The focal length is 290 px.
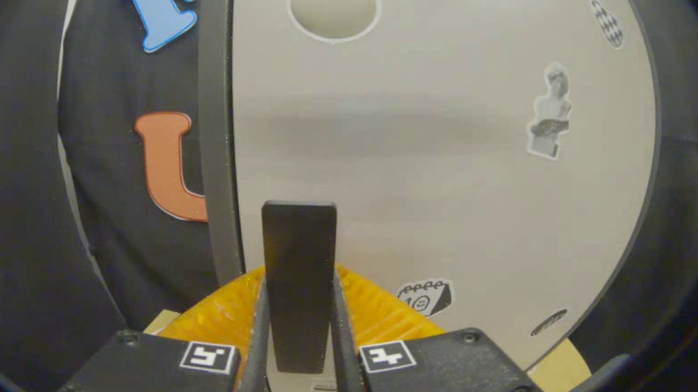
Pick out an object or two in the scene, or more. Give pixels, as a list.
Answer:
- pale shoe cabinet door (428, 133)

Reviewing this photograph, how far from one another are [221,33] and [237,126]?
0.191ft

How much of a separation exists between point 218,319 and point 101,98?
2.425ft

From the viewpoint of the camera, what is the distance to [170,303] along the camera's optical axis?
65.2cm

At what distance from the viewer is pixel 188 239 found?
591mm

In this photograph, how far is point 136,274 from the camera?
623 millimetres

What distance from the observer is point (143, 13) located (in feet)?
1.418

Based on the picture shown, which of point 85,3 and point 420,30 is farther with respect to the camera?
point 85,3

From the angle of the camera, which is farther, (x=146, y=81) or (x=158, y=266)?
(x=158, y=266)

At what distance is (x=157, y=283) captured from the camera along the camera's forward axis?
0.632 m

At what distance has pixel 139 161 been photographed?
0.532 meters

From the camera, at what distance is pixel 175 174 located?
548 millimetres

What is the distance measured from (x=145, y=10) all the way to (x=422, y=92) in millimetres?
759

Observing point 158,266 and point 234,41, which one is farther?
point 158,266

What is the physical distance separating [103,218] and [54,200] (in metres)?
0.161

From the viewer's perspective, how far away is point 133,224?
57.1 centimetres

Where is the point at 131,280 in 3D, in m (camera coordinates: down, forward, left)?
(0.317, 0.632, 0.600)

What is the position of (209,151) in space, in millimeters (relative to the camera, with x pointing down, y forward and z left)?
(-26, 136, 72)
